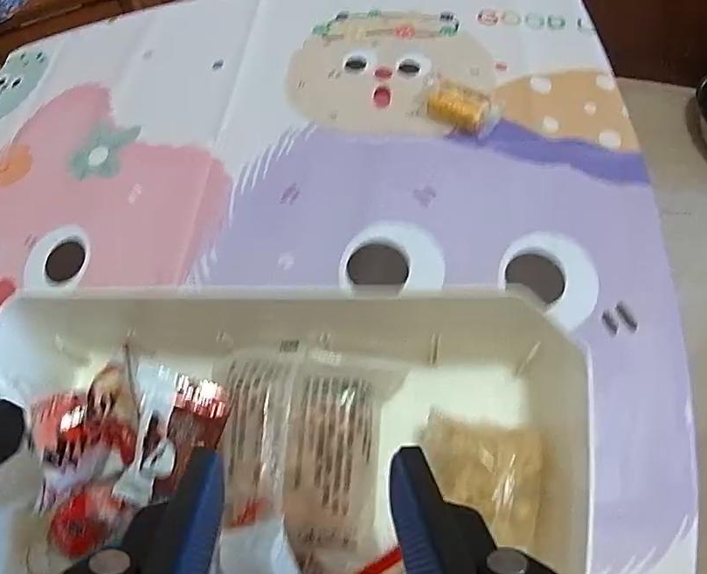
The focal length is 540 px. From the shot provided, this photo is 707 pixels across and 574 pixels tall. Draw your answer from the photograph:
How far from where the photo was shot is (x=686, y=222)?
105.2 centimetres

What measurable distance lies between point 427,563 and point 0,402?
130 millimetres

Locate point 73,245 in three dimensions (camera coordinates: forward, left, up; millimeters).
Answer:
(381, 220, 35)

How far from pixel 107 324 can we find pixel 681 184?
126.0cm

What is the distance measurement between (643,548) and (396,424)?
0.546 feet

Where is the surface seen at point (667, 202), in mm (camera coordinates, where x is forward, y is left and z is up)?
(1078, -730, 205)

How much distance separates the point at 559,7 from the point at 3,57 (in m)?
1.261

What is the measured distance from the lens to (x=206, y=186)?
1.262ft

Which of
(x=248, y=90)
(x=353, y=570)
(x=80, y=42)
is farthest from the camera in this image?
(x=80, y=42)

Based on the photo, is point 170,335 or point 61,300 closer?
point 61,300

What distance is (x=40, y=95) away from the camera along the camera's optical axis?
1.563 ft

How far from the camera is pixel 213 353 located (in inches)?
12.24

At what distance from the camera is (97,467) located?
25.5 centimetres

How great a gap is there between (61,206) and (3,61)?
1042mm

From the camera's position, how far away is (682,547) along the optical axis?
0.241 metres

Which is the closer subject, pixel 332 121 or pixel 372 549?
pixel 372 549

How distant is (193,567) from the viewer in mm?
80

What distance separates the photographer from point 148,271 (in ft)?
1.181

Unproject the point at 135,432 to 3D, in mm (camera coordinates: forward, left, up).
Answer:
(270, 120, -80)

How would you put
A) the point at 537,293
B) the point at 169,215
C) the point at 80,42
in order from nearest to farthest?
the point at 537,293
the point at 169,215
the point at 80,42

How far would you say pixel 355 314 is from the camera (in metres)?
0.257

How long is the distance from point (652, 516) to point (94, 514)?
314 millimetres

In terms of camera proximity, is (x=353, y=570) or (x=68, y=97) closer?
(x=353, y=570)
